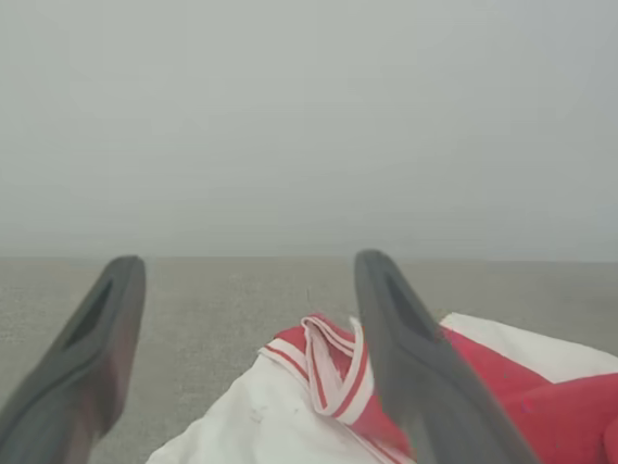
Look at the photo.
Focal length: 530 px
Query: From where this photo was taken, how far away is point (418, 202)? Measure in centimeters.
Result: 68.9 centimeters.
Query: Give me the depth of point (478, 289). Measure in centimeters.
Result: 46.6 centimeters.
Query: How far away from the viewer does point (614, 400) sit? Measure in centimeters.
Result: 27.4 centimeters.
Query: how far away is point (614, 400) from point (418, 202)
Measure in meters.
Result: 0.433 meters.
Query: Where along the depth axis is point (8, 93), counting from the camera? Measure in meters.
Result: 0.542 meters.
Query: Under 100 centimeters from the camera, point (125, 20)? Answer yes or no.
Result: Yes.
